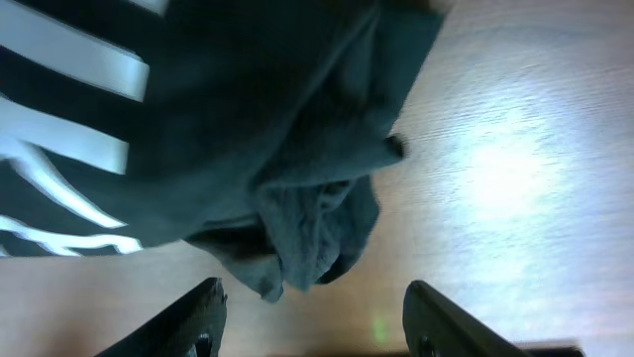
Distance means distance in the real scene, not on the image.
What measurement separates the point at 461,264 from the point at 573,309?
125mm

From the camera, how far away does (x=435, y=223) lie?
9.15 inches

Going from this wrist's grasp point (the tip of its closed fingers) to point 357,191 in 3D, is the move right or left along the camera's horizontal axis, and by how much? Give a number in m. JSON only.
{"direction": "right", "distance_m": 0.028}

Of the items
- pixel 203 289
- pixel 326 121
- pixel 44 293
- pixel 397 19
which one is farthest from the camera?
pixel 44 293

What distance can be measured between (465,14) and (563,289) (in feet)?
0.812

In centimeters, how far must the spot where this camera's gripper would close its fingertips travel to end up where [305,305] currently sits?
22.5

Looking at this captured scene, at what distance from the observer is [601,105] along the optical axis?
0.175 m

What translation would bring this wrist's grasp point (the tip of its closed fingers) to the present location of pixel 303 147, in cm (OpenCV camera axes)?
(-0.6, -5.2, 8.6)

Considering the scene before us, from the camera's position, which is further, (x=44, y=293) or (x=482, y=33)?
(x=44, y=293)

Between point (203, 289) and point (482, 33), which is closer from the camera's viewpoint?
point (203, 289)

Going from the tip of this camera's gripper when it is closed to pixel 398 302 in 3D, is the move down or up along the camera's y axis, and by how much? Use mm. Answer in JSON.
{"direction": "down", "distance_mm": 80}

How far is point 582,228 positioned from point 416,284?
8.46 inches

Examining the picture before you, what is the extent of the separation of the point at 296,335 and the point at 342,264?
5.46 inches

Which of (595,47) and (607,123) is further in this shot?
(607,123)

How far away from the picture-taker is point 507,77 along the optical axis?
0.169 metres

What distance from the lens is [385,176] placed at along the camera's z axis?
0.210 meters

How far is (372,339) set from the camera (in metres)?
0.332

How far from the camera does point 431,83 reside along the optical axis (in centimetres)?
17.3

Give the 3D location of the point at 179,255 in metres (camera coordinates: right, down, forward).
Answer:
(-0.114, 0.066, 0.271)

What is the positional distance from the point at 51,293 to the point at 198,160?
270mm

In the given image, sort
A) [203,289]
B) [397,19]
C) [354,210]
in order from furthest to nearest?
[354,210], [397,19], [203,289]

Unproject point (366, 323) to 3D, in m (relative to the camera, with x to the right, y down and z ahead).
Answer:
(0.051, 0.144, 0.315)

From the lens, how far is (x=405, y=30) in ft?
0.506

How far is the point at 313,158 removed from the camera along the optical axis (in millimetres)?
182

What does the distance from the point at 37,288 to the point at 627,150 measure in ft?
1.613

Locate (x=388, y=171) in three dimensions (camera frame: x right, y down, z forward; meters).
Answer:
(0.048, -0.004, 0.208)

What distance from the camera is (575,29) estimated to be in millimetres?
154
